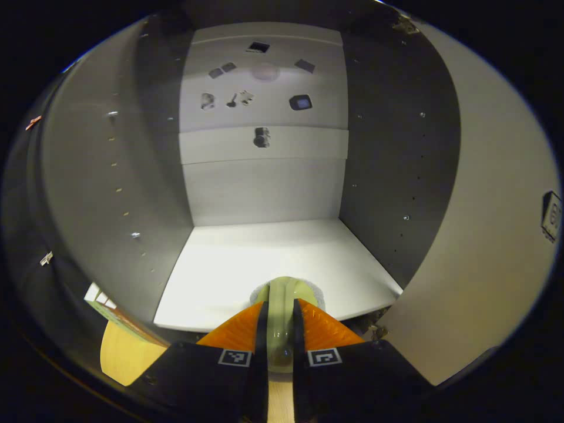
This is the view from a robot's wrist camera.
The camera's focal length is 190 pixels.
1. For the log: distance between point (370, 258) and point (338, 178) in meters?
~0.219 m.
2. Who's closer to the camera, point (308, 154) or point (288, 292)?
Point (288, 292).
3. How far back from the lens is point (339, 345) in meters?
~0.068 m.
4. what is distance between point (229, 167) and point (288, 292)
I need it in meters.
~0.311 m.
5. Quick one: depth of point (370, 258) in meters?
~0.310 m.
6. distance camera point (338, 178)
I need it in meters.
~0.421 m.
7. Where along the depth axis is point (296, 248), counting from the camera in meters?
~0.348 m.
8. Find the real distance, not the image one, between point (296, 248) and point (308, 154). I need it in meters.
~0.223 m.
